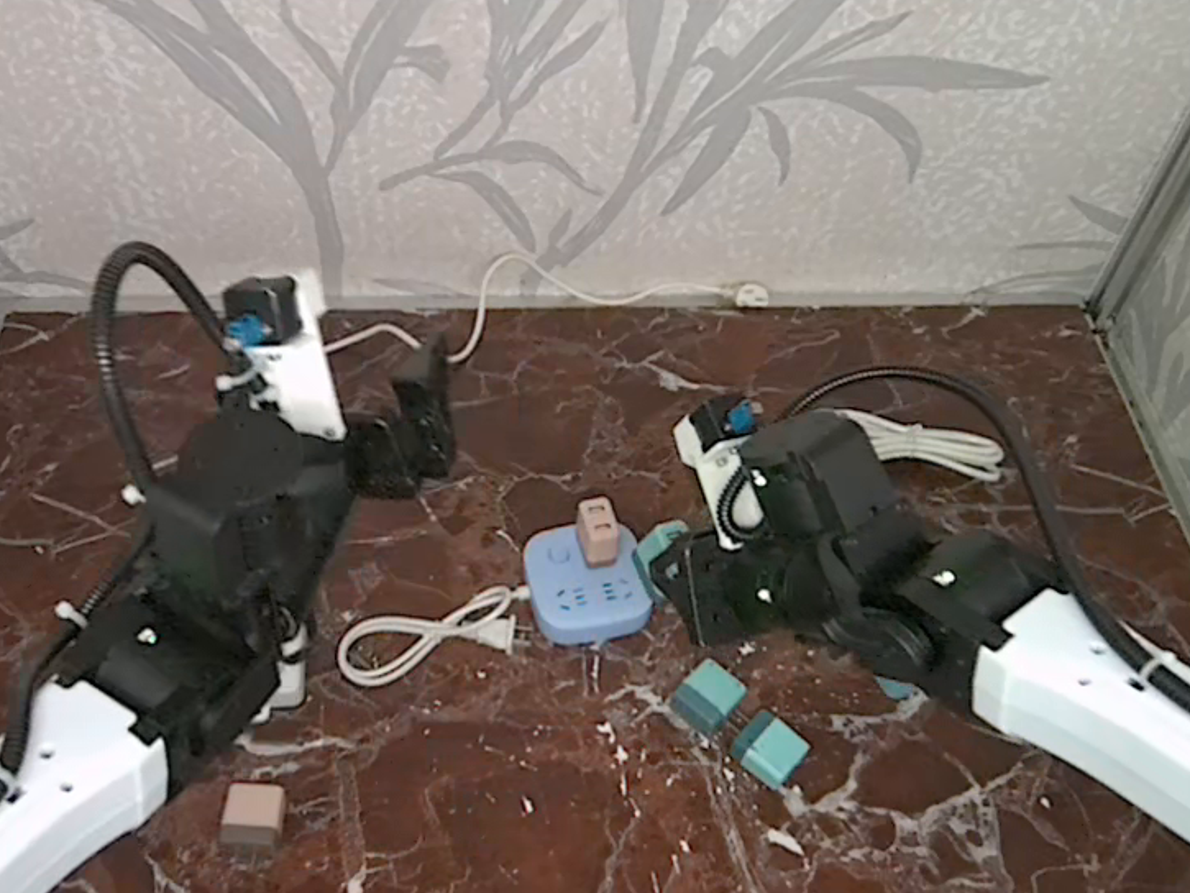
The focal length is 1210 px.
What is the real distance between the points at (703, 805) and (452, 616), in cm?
24.9
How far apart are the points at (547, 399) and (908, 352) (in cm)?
36.8
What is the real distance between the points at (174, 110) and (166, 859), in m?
0.648
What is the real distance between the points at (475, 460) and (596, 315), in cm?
22.9
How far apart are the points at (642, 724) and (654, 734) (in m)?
0.012
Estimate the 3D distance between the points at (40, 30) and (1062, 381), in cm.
101.2
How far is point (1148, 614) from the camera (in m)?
1.026
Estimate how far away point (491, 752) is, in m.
0.944
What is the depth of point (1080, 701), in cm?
52.4
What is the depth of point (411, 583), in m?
1.044
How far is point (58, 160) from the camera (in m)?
1.152
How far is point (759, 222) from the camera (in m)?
1.228
